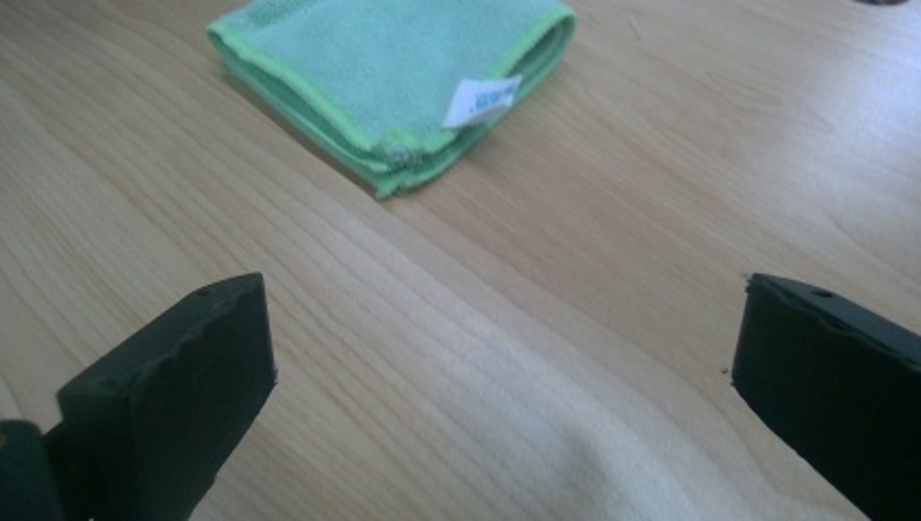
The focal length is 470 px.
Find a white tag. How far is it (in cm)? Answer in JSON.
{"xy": [485, 98], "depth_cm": 18.9}
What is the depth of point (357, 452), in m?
0.145
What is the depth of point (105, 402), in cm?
5.3
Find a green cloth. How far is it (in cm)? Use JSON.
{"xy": [357, 64], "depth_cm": 20.4}
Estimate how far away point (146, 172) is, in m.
0.197
